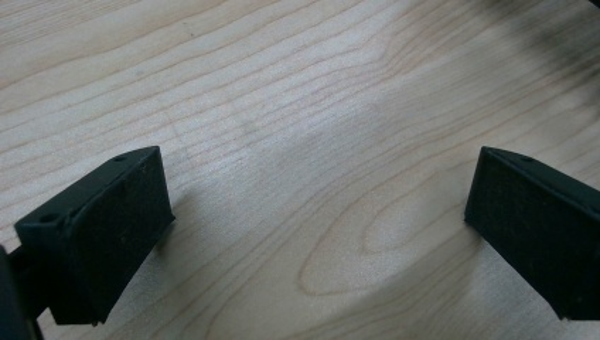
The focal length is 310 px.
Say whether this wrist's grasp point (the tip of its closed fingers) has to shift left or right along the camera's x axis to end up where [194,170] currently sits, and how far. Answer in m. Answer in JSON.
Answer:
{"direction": "left", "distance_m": 0.044}

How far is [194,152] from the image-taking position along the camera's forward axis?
0.384 feet

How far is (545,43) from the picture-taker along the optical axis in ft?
0.453

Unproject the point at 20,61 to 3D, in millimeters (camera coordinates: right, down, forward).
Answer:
(-118, -46, 129)

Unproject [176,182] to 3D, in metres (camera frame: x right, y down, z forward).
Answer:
(-0.046, 0.004, 0.113)

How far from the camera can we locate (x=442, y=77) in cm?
13.1

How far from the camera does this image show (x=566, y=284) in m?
0.066

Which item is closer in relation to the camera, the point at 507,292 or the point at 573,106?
the point at 507,292

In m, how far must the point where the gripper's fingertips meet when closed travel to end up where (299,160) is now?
0.010

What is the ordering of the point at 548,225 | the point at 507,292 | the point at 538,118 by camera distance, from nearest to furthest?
the point at 548,225 → the point at 507,292 → the point at 538,118

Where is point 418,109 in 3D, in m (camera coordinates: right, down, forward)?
(0.048, -0.025, 0.125)

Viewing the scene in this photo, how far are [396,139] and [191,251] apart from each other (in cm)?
8.6

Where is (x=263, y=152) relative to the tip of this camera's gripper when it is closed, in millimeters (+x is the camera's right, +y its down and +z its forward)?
(-19, -2, 10)

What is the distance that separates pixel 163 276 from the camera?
102mm

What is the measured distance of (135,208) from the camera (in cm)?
7.2

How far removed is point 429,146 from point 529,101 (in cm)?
5.0

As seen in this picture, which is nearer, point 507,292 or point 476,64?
point 507,292

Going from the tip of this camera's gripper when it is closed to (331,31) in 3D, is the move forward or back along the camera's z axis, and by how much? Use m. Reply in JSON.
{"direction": "forward", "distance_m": 0.030}

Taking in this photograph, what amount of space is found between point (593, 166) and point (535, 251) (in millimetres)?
77

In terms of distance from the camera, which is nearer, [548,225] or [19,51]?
[548,225]

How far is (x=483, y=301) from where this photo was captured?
10.1cm

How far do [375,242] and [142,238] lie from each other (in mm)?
73

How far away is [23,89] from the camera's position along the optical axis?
12.4cm

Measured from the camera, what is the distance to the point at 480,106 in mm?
126

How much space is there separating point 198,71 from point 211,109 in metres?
0.020

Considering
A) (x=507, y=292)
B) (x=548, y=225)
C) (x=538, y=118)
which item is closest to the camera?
(x=548, y=225)

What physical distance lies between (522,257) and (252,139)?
0.302ft
